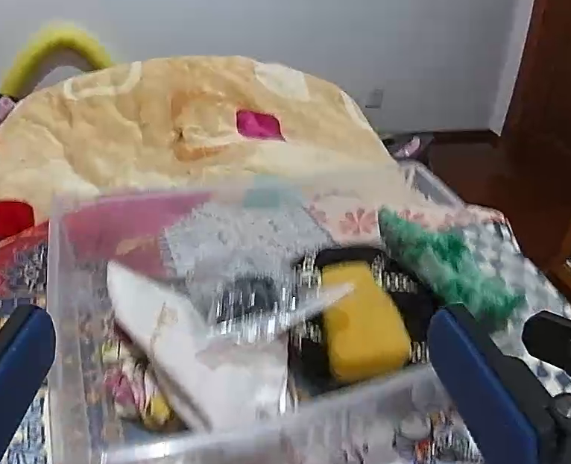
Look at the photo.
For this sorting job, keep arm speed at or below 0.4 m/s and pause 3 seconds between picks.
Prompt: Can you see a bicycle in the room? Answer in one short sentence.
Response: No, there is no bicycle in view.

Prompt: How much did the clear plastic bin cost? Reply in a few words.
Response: Can't tell from the photo.

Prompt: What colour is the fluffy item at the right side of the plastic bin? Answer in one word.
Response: Green

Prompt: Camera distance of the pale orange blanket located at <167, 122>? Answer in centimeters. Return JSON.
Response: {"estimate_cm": 74}

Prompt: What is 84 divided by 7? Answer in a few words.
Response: It is 12.

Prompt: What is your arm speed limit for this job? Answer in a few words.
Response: 0.4 m/s

